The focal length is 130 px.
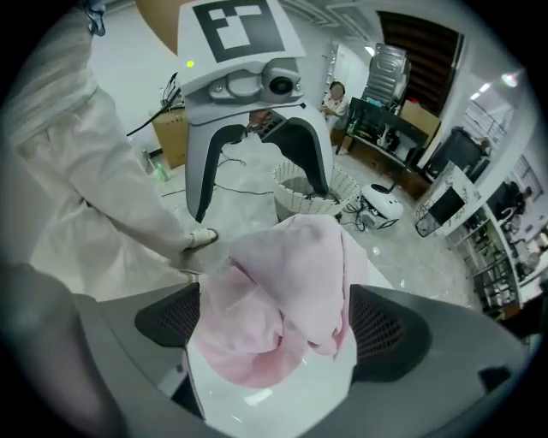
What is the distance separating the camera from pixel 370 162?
1.73m

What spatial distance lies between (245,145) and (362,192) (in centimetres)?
163.7

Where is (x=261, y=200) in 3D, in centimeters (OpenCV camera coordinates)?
(-7.6, -18.4, 105.6)

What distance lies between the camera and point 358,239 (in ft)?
2.95

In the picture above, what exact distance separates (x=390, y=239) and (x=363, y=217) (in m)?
0.36

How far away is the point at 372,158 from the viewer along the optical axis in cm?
167.2

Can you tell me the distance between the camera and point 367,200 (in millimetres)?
932

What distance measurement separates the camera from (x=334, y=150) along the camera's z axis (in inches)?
73.93

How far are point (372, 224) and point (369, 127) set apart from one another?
2.03m

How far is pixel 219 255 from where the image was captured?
77.4cm

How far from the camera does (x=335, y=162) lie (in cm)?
159.8

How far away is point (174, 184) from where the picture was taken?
1146mm

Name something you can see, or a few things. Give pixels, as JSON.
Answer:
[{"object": "cloth", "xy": [282, 299]}]

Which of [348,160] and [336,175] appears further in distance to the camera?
[348,160]

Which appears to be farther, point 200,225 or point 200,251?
point 200,225

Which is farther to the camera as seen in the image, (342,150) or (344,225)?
(342,150)

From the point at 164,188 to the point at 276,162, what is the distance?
127.8 centimetres

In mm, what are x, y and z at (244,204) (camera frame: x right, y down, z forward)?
(-214, -152, 1028)
